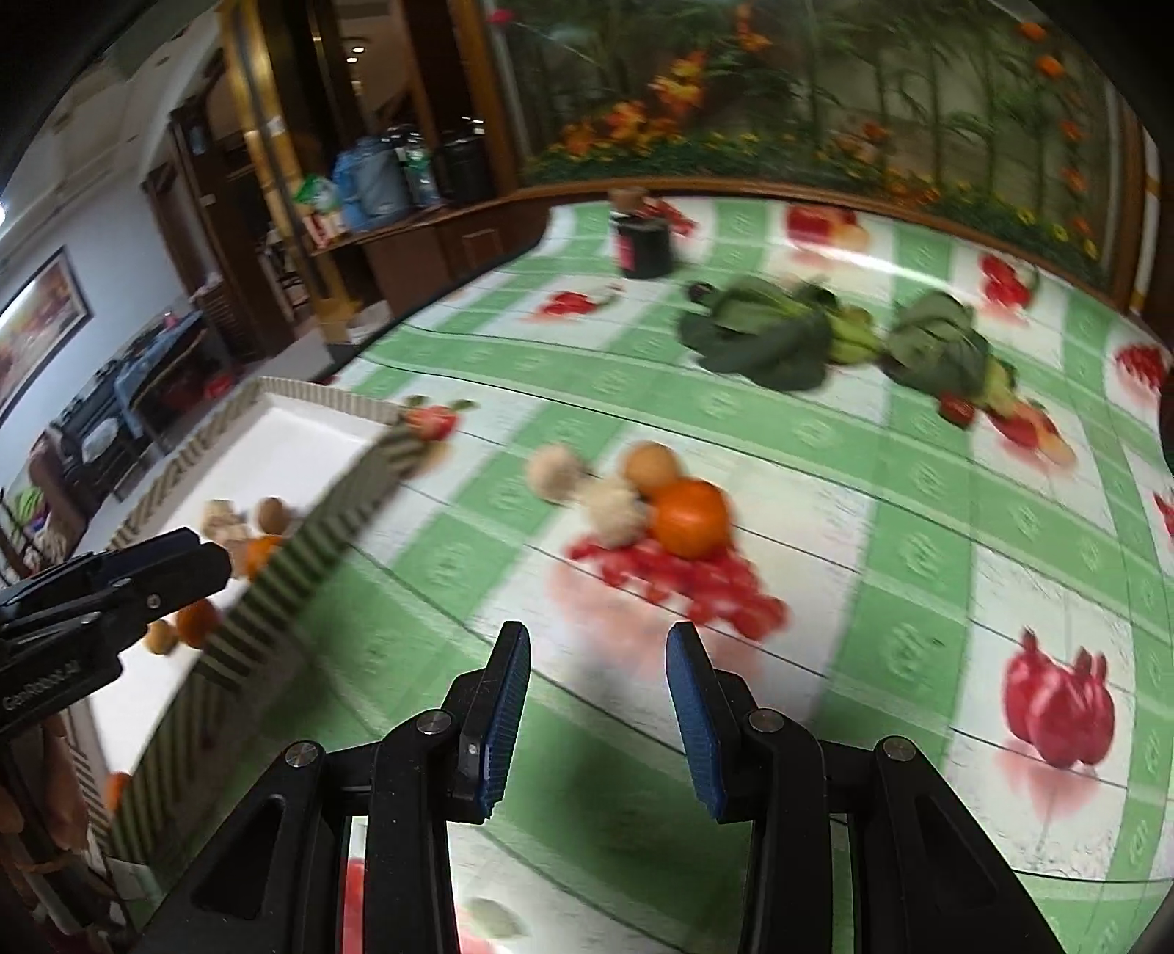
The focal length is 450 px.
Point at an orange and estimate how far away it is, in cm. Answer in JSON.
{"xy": [690, 511], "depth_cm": 16.9}
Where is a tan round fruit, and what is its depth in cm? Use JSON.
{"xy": [271, 518], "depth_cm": 22.1}
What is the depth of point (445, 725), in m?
0.075
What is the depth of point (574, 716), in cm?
14.9
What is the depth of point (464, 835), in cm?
12.4
